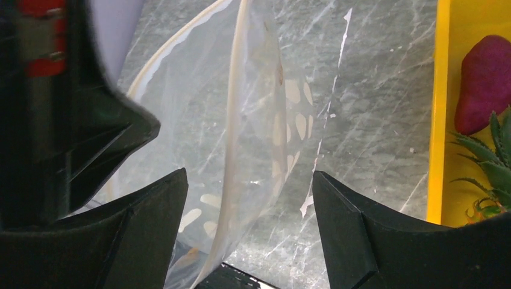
Prompt: The yellow tray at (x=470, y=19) sits on which side of the fingers, left or right?
1) right
2) left
Response: 1

Prompt: Along the gripper's pointing direction, would the yellow tray lie beyond a 10 cm advance?
1) No
2) Yes
Response: 2

